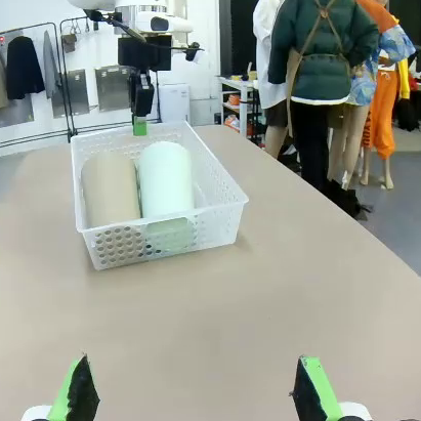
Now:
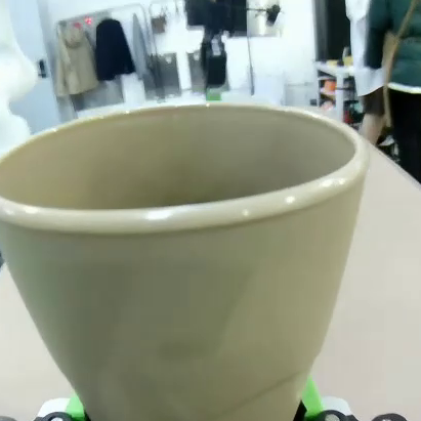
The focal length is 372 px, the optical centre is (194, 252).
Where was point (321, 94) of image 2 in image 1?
[225, 108]
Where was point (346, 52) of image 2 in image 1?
[251, 67]
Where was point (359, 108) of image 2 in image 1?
[262, 119]
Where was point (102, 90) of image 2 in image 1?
[12, 109]
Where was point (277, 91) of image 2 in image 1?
[182, 106]
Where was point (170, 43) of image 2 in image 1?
[79, 60]
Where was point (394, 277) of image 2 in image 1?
[298, 260]
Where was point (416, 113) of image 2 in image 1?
[318, 122]
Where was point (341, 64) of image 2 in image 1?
[246, 78]
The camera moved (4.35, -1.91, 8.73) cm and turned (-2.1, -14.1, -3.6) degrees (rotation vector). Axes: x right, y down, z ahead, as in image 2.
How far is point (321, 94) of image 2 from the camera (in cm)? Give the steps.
Same point in image 1: (225, 108)
Lens distortion: too large to triangulate
Depth by eye ~ 283.9 cm
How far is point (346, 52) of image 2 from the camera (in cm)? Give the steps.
Same point in image 1: (251, 67)
Lens distortion: too large to triangulate
Depth by eye ~ 281.8 cm
